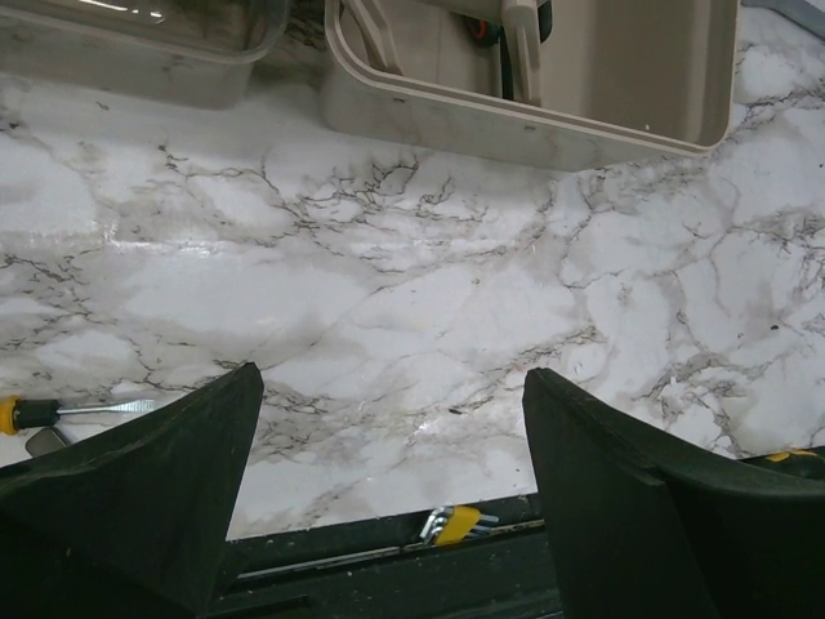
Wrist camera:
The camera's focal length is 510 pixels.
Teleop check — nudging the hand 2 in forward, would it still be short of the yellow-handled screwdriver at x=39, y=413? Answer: No
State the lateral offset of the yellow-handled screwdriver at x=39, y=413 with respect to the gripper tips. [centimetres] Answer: Left by 17.7 cm
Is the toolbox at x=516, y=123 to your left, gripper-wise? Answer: No
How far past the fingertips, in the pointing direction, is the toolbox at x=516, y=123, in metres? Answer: 0.142 m
